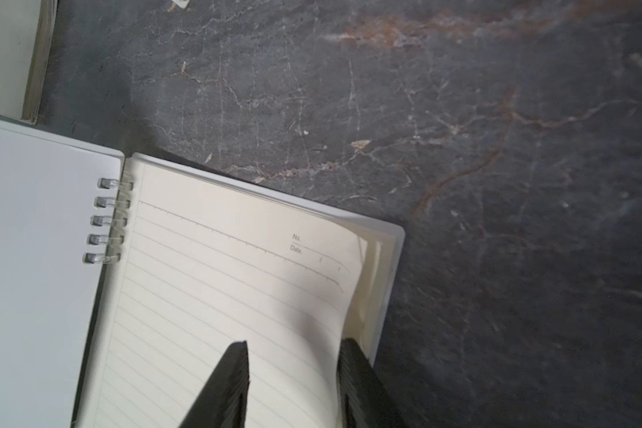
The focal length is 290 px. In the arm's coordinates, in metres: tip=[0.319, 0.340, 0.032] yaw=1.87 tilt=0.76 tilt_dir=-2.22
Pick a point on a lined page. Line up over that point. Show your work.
Lined page: pixel (234, 267)
Where the gripper would land: (318, 349)
Offset right in the image ≈ -0.041 m
Offset up in the image ≈ 0.027 m
Image right, in the arm's axes = (cos(yaw), sin(yaw)) = (cos(1.87), sin(1.87)) = (-0.295, 0.956)
Image up, in the arm's axes = (-sin(yaw), cos(yaw)) = (-0.956, -0.295)
Move = offset right × image right + offset up × image up = -0.041 × (-0.295, 0.956) + 0.027 × (-0.956, -0.295) = (-0.014, -0.047) m
Goal = tip + move = (0.319, 0.340) + (-0.014, -0.047) = (0.305, 0.293) m
Length of the move = √((-0.014)² + (-0.047)²) = 0.049 m
Lined up to begin with (within 0.02 m)? 0.049 ≥ 0.02, so no
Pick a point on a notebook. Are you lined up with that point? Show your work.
Notebook: pixel (15, 206)
Where the gripper would land: (318, 349)
Offset right in the image ≈ -0.174 m
Offset up in the image ≈ 0.056 m
Image right, in the arm's axes = (cos(yaw), sin(yaw)) = (cos(1.87), sin(1.87)) = (-0.295, 0.956)
Image up, in the arm's axes = (-sin(yaw), cos(yaw)) = (-0.956, -0.295)
Move = offset right × image right + offset up × image up = -0.174 × (-0.295, 0.956) + 0.056 × (-0.956, -0.295) = (-0.002, -0.183) m
Goal = tip + move = (0.319, 0.340) + (-0.002, -0.183) = (0.317, 0.157) m
Length of the move = √((-0.002)² + (-0.183)²) = 0.183 m
Lined up (within 0.02 m)? 0.183 ≥ 0.02, so no
